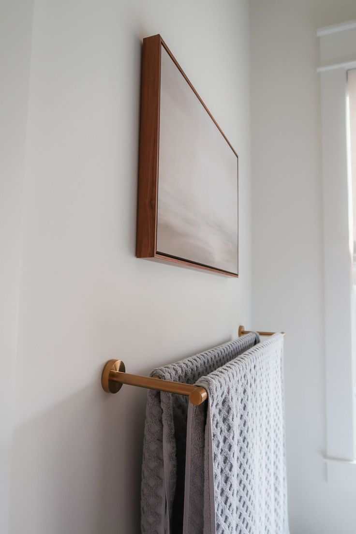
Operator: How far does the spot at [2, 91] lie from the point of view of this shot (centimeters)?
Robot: The spot at [2, 91] sits 58.2 centimeters from the camera.
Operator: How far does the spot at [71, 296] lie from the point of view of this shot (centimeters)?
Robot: The spot at [71, 296] sits 69.9 centimeters from the camera.
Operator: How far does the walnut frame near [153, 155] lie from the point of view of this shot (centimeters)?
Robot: The walnut frame near [153, 155] sits 84.7 centimeters from the camera.
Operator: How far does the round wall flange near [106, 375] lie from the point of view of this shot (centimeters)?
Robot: The round wall flange near [106, 375] sits 75.5 centimeters from the camera.
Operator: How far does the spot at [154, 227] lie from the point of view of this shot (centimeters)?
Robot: The spot at [154, 227] sits 83.3 centimeters from the camera.
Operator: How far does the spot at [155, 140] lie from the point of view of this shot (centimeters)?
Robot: The spot at [155, 140] sits 85.0 centimeters from the camera.
